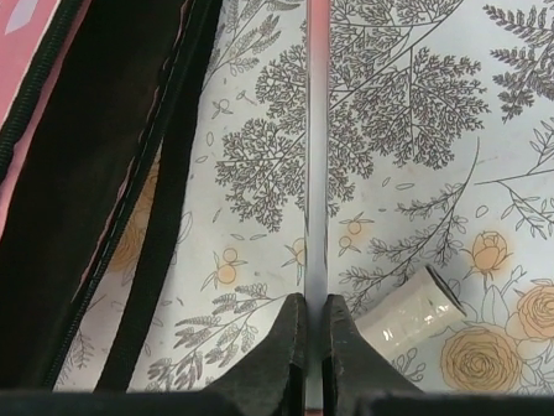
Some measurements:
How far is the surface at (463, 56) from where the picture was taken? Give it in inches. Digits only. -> 9
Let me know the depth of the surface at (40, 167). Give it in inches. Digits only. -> 10
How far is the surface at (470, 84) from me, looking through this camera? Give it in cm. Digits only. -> 23
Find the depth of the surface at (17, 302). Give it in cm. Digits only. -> 23
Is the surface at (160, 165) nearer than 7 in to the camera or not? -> No.
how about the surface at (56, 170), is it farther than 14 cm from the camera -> Yes.
